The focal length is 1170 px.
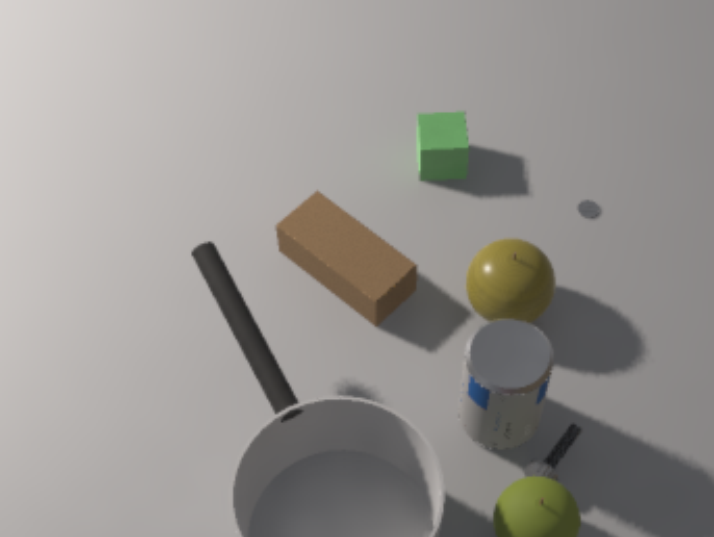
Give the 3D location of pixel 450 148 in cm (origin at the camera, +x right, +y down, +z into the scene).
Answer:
(9.3, -11.8, 116.6)

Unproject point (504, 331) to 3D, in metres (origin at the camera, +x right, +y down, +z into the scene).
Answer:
(0.123, 0.053, 0.972)

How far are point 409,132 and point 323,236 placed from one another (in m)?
0.19

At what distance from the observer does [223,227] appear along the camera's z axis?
3.862 feet

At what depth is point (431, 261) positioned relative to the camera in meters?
1.15

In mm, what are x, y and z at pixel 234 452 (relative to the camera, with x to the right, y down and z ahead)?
(-110, 164, 1035)

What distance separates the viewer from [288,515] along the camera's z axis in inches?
39.19

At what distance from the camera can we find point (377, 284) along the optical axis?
108.1cm

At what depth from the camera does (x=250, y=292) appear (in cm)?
113.2

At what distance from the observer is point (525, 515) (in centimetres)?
92.7

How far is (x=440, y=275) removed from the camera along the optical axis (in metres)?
1.14

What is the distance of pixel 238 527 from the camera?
0.89 m

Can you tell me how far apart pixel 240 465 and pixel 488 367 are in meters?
0.22

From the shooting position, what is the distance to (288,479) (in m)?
1.01

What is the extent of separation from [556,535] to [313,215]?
0.39m
